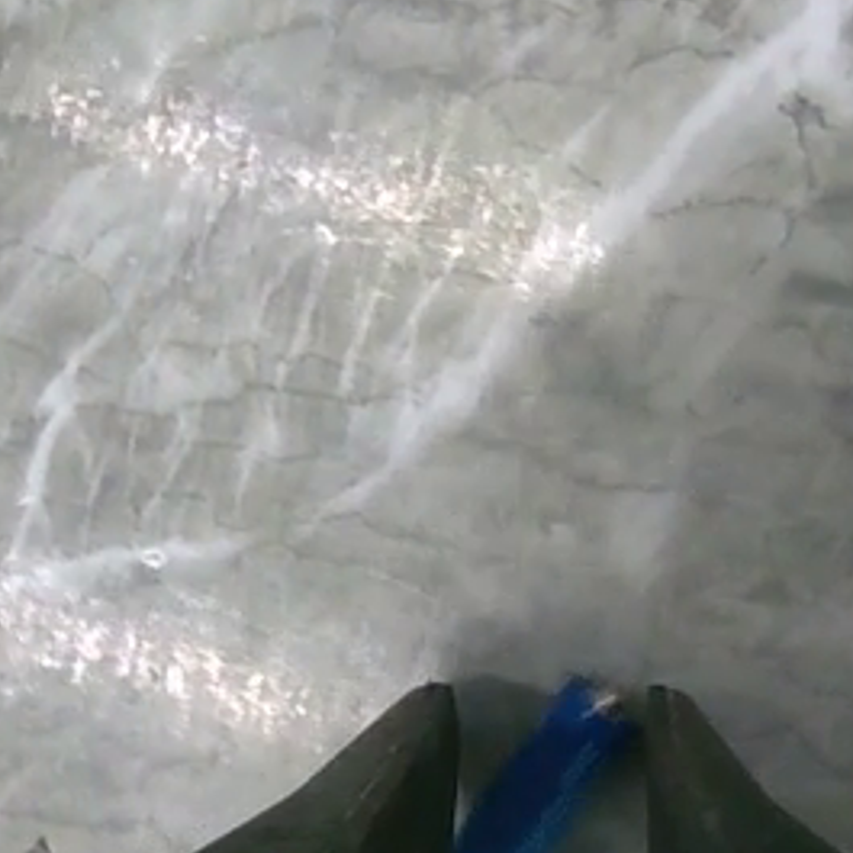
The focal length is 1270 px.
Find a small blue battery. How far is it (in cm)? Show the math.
Location: (526, 809)
Opposite edges: (480, 793), (552, 848)
Size in pixels = sqrt((552 - 480)**2 + (848 - 793)**2) = 91 px
Actual size ~ 1.1 cm
Distance from the camera = focal length * actual size / size in pixels = 1270 * 1.1 / 91 = 15.4 cm
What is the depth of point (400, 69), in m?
0.140
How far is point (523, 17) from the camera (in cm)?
13.8
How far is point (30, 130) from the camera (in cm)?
14.4
